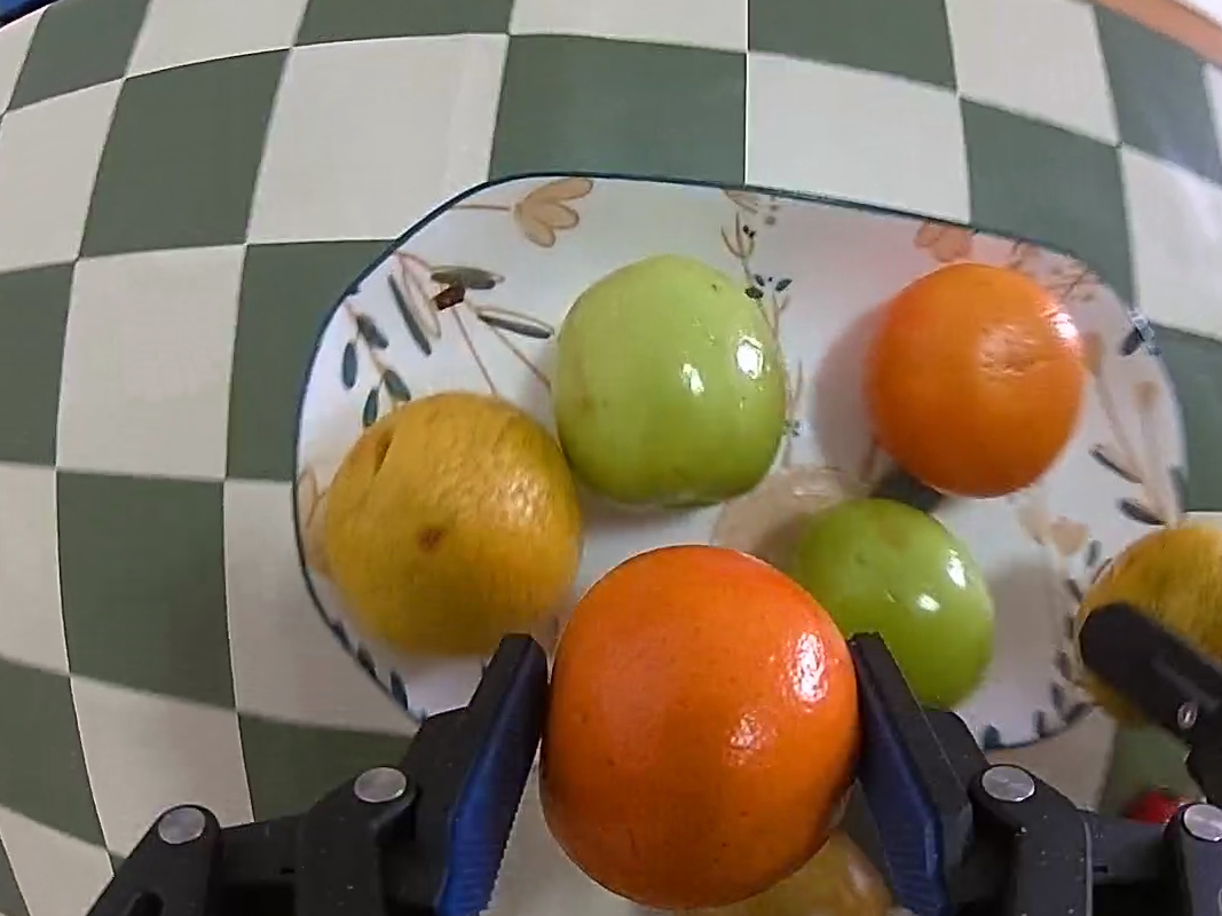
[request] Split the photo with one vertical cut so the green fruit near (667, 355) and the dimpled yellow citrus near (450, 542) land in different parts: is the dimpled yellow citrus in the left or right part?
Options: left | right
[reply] left
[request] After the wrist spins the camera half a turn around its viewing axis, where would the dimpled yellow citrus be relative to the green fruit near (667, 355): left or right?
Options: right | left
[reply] right
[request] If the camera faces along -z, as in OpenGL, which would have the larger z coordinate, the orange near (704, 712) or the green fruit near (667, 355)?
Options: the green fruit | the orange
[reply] the orange
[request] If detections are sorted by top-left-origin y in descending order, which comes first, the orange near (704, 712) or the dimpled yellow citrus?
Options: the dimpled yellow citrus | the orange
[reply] the orange
